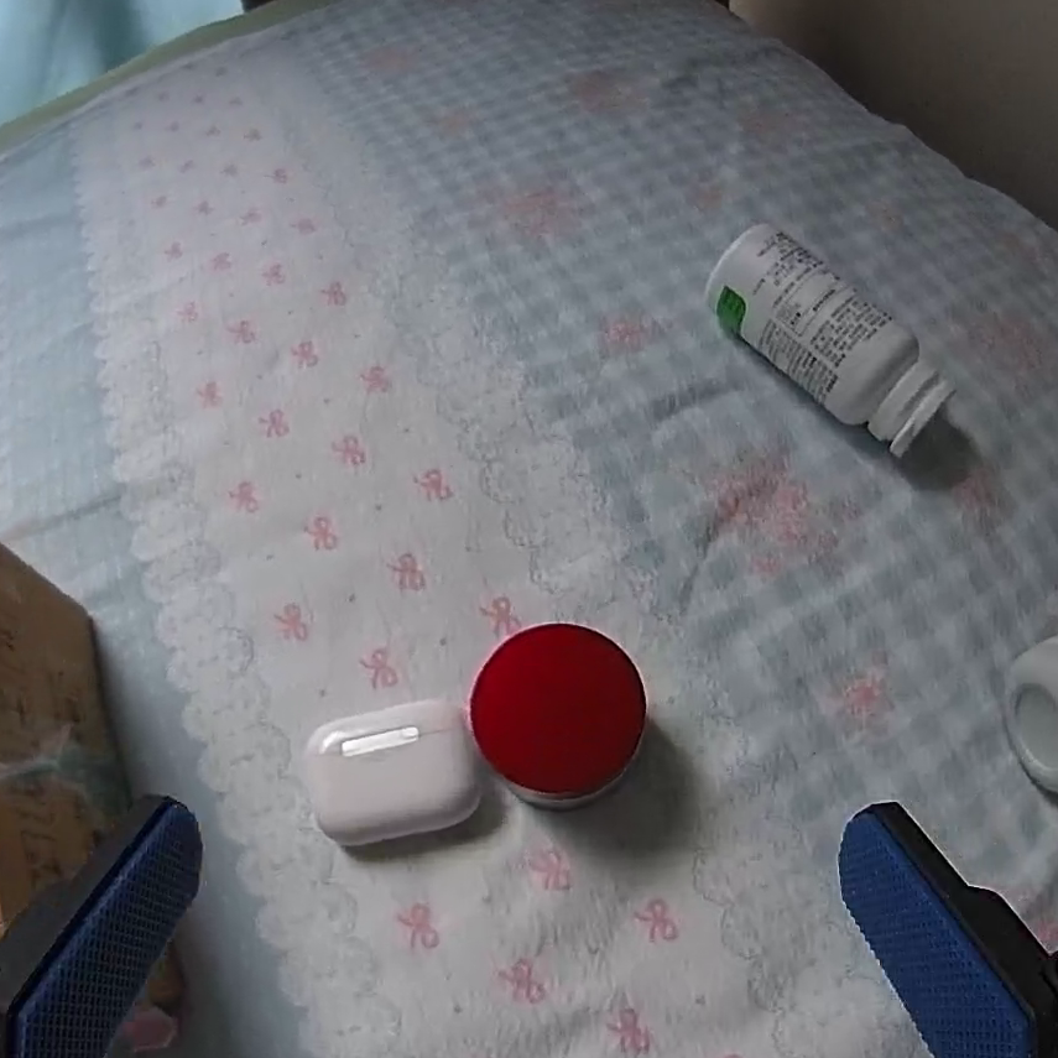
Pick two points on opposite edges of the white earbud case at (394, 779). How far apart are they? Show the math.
Real span ≈ 4.4 cm
Opposite edges: (378, 709), (408, 839)
Span in pixels = √((408 − 378)² + (839 − 709)²) = 133 px
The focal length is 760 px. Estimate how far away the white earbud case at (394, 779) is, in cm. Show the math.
Depth = focal length × real span / span in pixels = 760 × 4.4 / 133 = 25.1 cm
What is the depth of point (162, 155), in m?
0.411
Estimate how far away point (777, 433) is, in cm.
29.5
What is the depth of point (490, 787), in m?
0.253
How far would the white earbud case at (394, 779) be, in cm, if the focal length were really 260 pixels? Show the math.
Depth = focal length × real span / span in pixels = 260 × 4.4 / 133 = 8.6 cm
